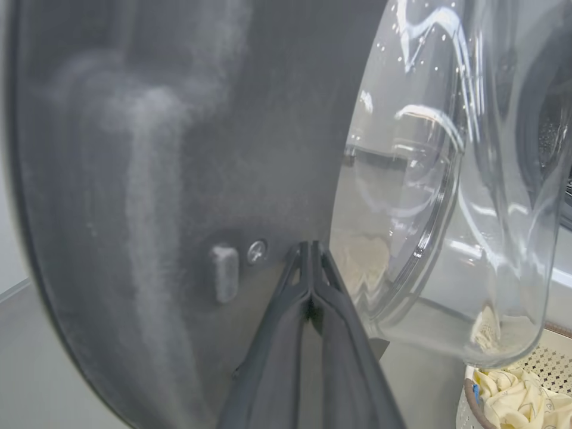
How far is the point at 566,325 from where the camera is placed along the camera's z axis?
1.359ft

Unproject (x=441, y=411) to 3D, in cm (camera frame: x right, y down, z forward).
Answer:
(25.5, 32.6, 46.5)

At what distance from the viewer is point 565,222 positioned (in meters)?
0.36

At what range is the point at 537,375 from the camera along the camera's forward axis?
0.46m

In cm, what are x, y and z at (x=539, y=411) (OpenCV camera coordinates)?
(35.8, 28.1, 37.9)

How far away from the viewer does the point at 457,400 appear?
18.54 inches

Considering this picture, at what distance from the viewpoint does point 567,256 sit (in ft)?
1.27

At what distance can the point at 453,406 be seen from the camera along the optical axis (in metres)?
0.47

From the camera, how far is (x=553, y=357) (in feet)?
1.43

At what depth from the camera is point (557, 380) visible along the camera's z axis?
0.44 metres

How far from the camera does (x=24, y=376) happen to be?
0.55 meters

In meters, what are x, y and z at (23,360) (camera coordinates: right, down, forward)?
(-0.497, 0.277, 0.578)
